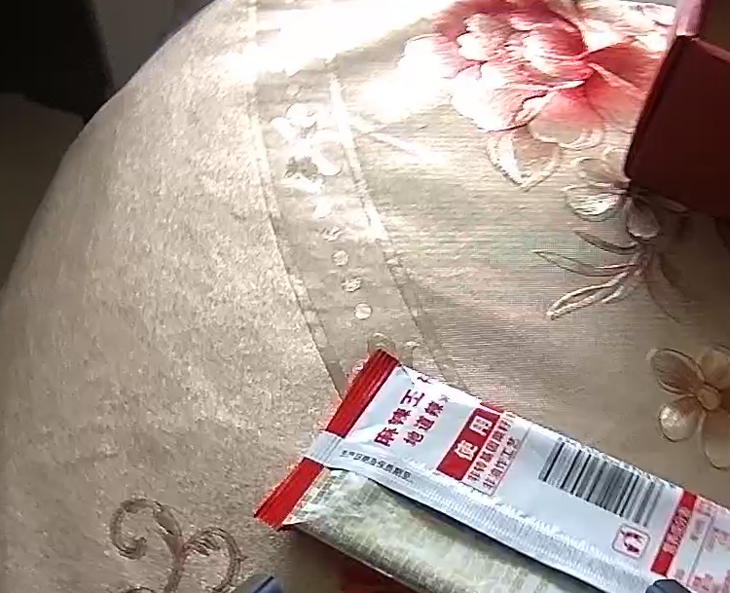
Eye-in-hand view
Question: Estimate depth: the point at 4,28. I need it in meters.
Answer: 0.435 m.

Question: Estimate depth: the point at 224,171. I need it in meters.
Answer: 0.246 m.

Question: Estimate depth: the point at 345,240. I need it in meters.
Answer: 0.231 m.

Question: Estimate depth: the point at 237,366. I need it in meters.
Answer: 0.209 m.

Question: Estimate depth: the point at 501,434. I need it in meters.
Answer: 0.183 m.

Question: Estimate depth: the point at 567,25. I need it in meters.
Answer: 0.294 m.

